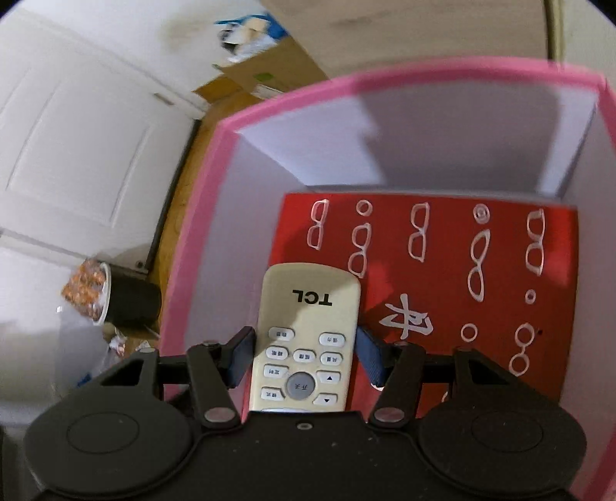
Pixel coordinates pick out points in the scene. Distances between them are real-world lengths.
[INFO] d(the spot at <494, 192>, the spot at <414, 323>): 9.8 centimetres
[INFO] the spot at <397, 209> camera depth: 16.5 centimetres
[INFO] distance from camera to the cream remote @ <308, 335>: 13.1 centimetres
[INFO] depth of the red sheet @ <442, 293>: 14.4 centimetres
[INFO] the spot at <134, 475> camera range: 3.4 centimetres
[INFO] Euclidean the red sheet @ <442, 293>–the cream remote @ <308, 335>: 7.8 centimetres
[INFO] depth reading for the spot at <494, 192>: 14.8 centimetres
